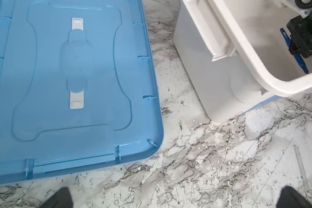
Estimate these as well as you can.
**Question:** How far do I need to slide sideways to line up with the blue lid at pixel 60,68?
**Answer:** left 17.6 cm

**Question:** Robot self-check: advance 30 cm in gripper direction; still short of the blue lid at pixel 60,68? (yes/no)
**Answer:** no

